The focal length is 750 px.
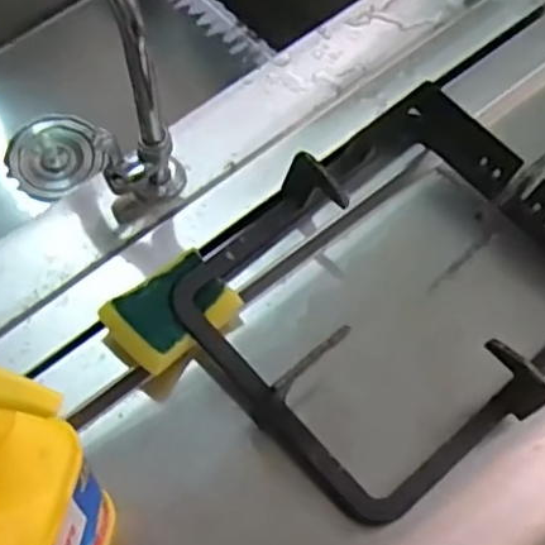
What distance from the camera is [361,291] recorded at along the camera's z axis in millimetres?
676

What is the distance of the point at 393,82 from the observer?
2.241 feet

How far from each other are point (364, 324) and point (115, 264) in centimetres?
22.1

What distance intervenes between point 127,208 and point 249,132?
5.07 inches

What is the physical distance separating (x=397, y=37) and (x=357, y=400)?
0.340 metres

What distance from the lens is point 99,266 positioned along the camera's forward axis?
22.92 inches

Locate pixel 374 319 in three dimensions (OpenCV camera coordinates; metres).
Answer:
(0.084, 0.041, 0.653)

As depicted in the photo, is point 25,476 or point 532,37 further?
point 532,37

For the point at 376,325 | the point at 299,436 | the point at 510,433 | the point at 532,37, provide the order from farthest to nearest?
the point at 532,37 > the point at 376,325 > the point at 510,433 > the point at 299,436

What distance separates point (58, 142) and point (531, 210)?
0.505 m

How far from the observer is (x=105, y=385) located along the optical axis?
0.535 meters

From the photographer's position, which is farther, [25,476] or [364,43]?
[364,43]

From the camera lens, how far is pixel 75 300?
0.562 metres

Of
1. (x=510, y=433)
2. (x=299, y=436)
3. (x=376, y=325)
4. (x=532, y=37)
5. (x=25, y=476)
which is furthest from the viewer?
(x=532, y=37)

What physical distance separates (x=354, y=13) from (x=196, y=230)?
0.283 metres

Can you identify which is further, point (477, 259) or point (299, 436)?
point (477, 259)

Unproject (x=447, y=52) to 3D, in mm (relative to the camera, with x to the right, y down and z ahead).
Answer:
(152, -195, 707)

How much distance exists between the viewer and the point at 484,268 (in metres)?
0.650

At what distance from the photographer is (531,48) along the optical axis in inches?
28.20

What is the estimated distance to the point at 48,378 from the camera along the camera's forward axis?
0.529 metres

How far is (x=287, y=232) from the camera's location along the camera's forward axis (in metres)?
0.610

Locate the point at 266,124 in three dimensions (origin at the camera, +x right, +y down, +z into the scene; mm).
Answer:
(-8, -131, 681)

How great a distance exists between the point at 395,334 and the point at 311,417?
0.105m
